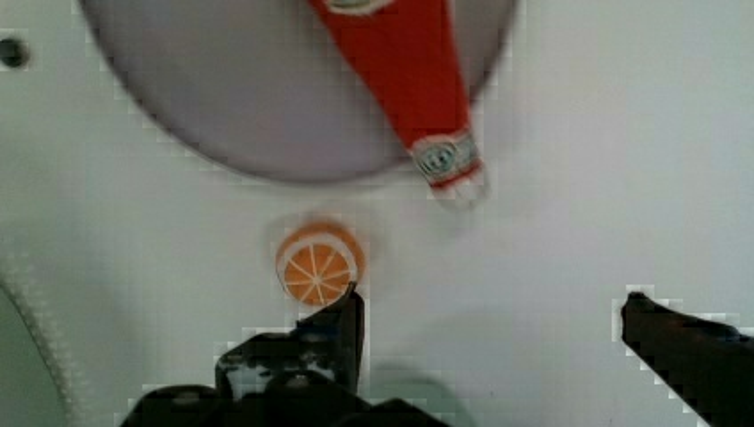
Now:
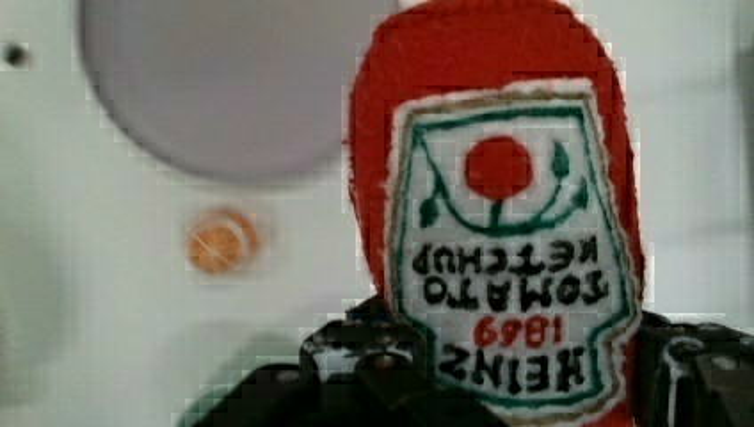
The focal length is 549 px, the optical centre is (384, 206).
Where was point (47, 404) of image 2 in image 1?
out of view
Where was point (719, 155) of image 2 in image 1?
[650, 118]
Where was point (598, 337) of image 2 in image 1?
moved
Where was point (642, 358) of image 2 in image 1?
on the gripper
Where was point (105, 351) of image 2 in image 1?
out of view
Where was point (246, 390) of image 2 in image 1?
on the gripper
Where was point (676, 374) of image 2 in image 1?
on the gripper
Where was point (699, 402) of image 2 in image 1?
on the gripper
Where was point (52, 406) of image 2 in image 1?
out of view
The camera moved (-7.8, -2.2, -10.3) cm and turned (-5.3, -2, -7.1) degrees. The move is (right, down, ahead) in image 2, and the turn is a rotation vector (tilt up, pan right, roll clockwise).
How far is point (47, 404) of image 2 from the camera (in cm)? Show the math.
Same point in image 1: out of view, so can't triangulate
Depth by eye ≈ 40.1 cm
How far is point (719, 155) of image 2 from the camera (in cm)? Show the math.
Same point in image 1: (650, 118)
Lens distortion: small
Corrected for the turn = (650, 118) rotated by (5.3, 2, 7.1) degrees = (691, 99)
Parallax in y = 99 − 155 = -56 px
Pixels from centre = 99 − 206 = -107 px
Depth = (focal length × move down − pixels from centre × move ahead) / parallax = (549 × (-2.2) − (-107) × (-10.3)) / (-56) = (-1207.8 − 1102.1) / (-56) = -2309.9 / (-56) = 41.2 cm
